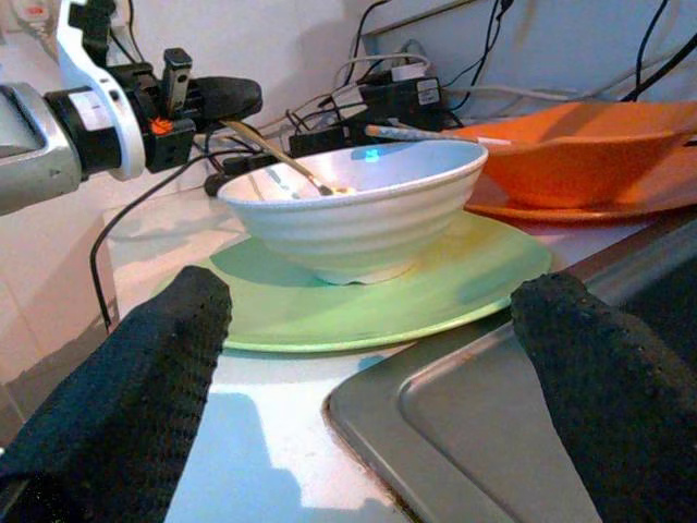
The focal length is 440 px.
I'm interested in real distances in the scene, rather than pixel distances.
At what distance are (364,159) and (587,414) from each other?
276 mm

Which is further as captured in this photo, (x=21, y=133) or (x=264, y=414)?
(x=21, y=133)

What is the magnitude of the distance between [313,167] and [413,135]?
7.8cm

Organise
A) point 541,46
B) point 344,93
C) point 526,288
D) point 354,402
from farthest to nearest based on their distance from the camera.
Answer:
1. point 344,93
2. point 541,46
3. point 354,402
4. point 526,288

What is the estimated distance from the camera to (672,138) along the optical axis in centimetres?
26.1

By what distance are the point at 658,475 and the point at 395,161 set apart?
27.6 centimetres

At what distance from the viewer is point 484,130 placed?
0.41 metres

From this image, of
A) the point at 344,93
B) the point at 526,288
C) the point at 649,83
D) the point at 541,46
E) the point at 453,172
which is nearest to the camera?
the point at 526,288

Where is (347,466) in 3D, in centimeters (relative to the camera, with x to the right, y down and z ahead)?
(0.0, 7.5, 15.4)

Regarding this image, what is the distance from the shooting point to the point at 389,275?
252 mm

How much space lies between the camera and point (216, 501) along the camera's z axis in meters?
0.15

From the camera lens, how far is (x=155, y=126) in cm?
26.2

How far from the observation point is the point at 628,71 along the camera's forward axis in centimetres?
45.1

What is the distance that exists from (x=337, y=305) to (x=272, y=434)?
84 mm

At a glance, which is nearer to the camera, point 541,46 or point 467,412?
point 467,412

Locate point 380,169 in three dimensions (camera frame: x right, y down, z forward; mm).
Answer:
(24, -65, 322)

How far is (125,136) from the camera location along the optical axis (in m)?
0.25

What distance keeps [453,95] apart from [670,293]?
1.720 ft

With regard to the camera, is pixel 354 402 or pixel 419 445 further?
pixel 354 402

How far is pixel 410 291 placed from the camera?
0.24 meters

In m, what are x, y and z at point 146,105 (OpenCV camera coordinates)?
(-0.122, -0.092, 0.260)

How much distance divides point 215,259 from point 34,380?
1.968ft

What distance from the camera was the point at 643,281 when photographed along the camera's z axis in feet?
0.77
